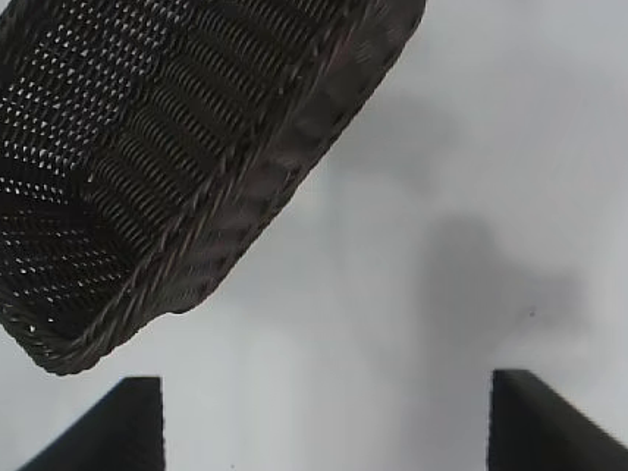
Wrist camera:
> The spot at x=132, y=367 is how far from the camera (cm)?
Looks like 42.9 centimetres.
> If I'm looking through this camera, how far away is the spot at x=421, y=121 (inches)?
The spot at x=421, y=121 sits about 15.3 inches away.
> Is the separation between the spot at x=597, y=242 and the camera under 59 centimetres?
yes
